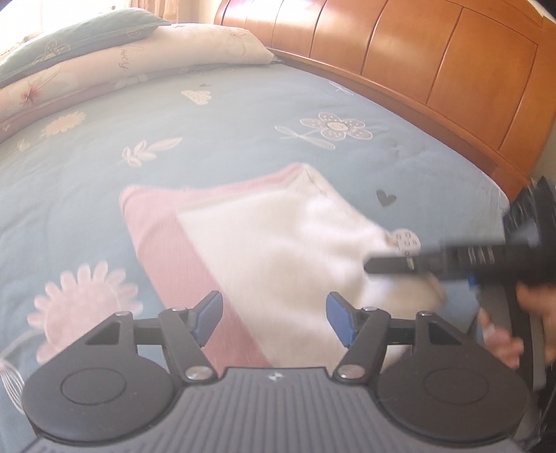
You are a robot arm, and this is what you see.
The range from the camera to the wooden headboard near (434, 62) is 21 inches.
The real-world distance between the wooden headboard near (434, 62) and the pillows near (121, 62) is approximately 37 inches.
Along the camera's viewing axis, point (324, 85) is 30 inches out.
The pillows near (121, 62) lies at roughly 22 inches from the camera.
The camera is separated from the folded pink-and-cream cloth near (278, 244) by 9 inches.
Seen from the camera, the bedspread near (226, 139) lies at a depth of 17 inches.
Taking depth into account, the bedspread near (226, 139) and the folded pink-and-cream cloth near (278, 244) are 12 inches apart.
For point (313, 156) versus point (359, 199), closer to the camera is point (359, 199).
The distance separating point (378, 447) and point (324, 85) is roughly 37 inches.
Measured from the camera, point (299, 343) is 7 inches away.
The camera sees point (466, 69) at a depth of 18 inches.
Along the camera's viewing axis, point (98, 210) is 12 inches out.
